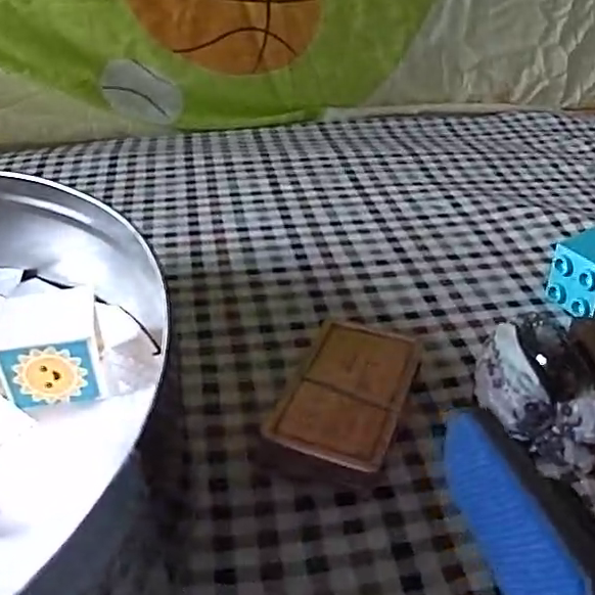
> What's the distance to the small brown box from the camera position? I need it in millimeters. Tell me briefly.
Close to 203 mm.
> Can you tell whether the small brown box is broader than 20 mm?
Yep.
